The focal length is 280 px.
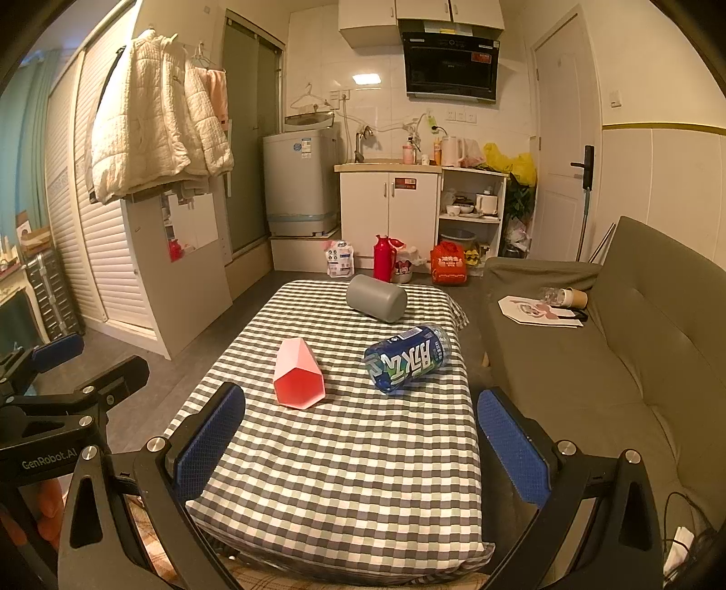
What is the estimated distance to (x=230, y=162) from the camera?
106.9 centimetres

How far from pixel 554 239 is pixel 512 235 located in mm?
497

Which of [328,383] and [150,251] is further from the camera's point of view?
[150,251]

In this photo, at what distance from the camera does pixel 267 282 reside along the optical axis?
6.521ft

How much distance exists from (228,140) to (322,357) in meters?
1.68

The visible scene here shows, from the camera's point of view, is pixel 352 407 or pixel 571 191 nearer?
pixel 352 407

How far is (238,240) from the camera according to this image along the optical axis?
1.77 m

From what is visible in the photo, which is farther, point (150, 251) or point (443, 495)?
point (150, 251)

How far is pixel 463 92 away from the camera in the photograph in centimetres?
162.1

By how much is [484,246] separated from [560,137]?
1078 millimetres

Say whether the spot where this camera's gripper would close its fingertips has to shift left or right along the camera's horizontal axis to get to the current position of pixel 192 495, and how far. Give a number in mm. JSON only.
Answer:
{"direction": "left", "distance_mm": 53}

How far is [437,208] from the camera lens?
1854 mm

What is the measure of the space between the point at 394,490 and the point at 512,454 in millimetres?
219

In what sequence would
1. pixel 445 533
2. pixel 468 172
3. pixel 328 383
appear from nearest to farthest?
pixel 445 533
pixel 328 383
pixel 468 172

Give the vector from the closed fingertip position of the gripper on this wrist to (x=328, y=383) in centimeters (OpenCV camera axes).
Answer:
(-5.1, 7.7, 26.2)

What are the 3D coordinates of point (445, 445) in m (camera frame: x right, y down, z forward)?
(0.095, 0.163, 0.286)

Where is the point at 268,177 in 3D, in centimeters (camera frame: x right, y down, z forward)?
(-70.2, -94.6, 185.0)

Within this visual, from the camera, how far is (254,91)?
1.53 meters

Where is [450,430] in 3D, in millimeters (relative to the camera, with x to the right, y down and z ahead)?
(106, 153, 306)

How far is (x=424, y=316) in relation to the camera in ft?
1.80

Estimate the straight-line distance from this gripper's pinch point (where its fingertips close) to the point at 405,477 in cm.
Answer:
20.0

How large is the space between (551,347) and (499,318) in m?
0.23

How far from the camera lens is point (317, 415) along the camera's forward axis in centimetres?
33.7

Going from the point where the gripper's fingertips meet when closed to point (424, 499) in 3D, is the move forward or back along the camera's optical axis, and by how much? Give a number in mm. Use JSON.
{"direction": "forward", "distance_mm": 100}

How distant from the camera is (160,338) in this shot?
1110 millimetres

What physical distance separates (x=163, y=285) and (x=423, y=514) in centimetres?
137.8

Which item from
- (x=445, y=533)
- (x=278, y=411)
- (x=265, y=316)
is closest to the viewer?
(x=445, y=533)
